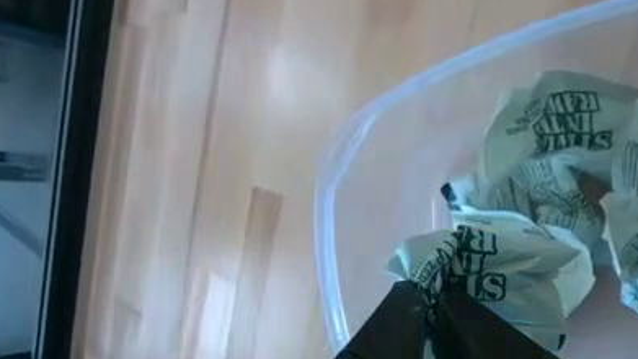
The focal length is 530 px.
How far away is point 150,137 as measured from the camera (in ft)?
1.124

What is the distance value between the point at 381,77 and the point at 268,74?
7.1 cm

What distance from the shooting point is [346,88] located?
227mm

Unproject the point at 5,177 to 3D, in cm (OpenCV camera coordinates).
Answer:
(-150.2, -0.5, 273.4)

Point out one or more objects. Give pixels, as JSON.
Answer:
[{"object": "clear container", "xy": [343, 226]}]

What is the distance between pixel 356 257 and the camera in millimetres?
217

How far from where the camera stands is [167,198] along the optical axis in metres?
0.325

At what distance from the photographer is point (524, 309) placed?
0.110 m

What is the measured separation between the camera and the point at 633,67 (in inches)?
5.77

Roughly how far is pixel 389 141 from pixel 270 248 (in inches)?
3.31

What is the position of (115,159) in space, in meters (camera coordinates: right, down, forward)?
(-0.136, -0.013, 0.376)

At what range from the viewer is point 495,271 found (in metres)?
0.112

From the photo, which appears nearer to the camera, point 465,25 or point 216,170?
point 465,25

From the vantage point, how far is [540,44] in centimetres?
16.7

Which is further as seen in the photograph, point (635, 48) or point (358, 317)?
point (358, 317)

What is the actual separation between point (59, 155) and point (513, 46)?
1.099 ft

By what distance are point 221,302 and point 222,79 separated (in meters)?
0.118
